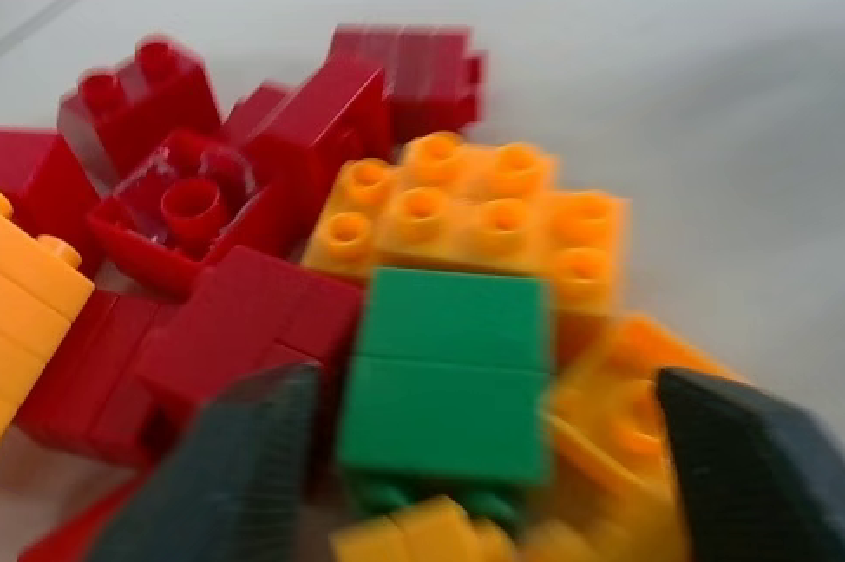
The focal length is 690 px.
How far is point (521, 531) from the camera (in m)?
0.12
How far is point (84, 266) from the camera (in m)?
0.16
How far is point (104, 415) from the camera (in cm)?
12.7
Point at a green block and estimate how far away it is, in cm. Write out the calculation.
Pixel: (425, 314)
Endpoints: (366, 311), (549, 326)
Size in pixels = sqrt((549 - 366)**2 + (326 - 311)**2) = 184 px
True size ~ 3.3 cm
Depth = focal length * true size / size in pixels = 690 * 3.3 / 184 = 12.4 cm
